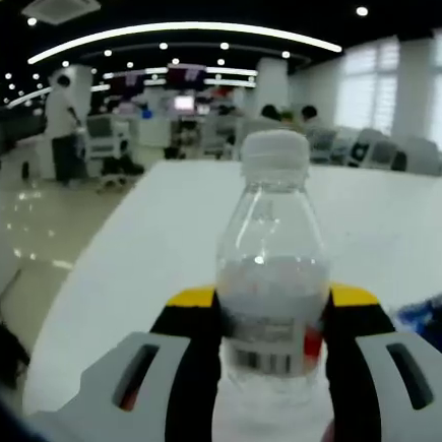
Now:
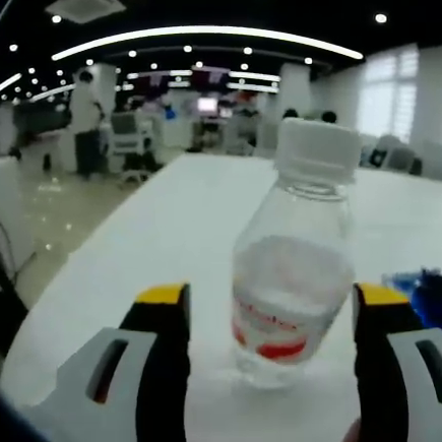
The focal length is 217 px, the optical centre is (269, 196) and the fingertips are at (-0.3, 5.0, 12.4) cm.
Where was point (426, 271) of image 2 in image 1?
[431, 303]
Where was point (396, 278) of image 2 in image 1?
[402, 311]
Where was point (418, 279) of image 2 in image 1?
[424, 313]
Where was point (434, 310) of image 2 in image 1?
[439, 343]
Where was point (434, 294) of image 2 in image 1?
[440, 327]
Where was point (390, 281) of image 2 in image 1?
[396, 315]
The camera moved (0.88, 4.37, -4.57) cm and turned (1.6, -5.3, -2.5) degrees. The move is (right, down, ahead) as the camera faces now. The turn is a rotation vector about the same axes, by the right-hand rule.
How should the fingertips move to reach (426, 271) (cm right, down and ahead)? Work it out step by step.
In image 1: (431, 303)
Lens distortion: too large to triangulate
Depth by eye ~ 20.1 cm
Right of the camera ~ 19.1 cm
Down from the camera ~ 9.1 cm
From the fingertips = (right, down, depth) - fingertips = (19.1, 9.1, 20.1) - (-0.3, 5.0, 12.4) = (19.4, 4.1, 7.7) cm
Would the fingertips close on that exact spot? no
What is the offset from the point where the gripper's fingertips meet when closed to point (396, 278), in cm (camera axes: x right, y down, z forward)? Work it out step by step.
In image 1: (402, 311)
Lens distortion: too large to triangulate
Depth by eye ~ 22.3 cm
Right of the camera ~ 15.9 cm
Down from the camera ~ 10.3 cm
From the fingertips = (right, down, depth) - fingertips = (15.9, 10.3, 22.3) - (-0.3, 5.0, 12.4) = (16.2, 5.3, 9.9) cm
Would the fingertips close on that exact spot? no
